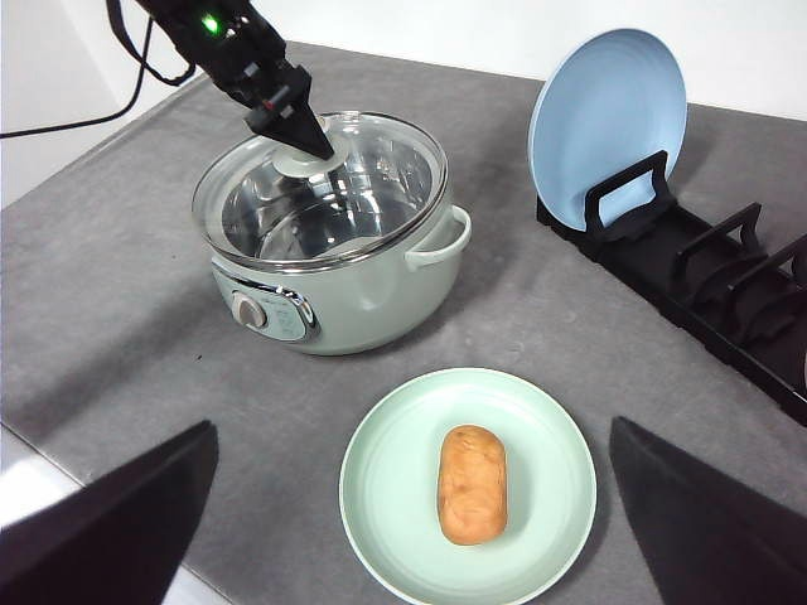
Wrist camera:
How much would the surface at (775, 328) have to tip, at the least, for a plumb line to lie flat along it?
57 degrees.
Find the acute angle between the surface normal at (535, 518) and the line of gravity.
2 degrees.
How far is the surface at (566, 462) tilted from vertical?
66 degrees.
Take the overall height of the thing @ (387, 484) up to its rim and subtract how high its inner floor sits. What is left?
15 mm.
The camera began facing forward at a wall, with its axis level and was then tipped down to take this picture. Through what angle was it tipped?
48 degrees.
